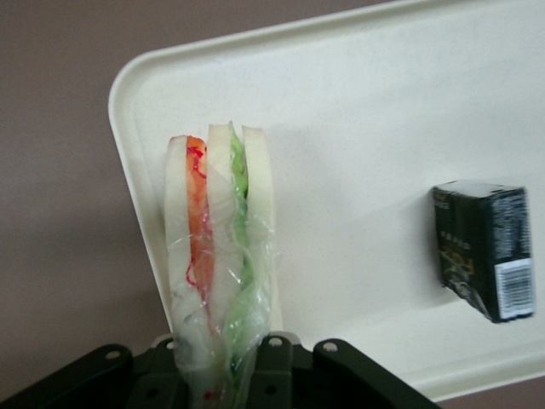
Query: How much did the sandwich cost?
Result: The photo can't show that.
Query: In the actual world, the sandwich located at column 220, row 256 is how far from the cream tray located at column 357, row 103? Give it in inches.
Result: About 5.8 in.
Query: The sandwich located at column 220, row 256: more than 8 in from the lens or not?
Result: No.
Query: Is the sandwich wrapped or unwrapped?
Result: Wrapped in clear plastic.
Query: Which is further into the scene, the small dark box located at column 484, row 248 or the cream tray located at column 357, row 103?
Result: The cream tray.
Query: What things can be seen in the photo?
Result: A wrapped sandwich, a small dark box with a barcode, a cream tray and black gripper fingers on a brownish surface.
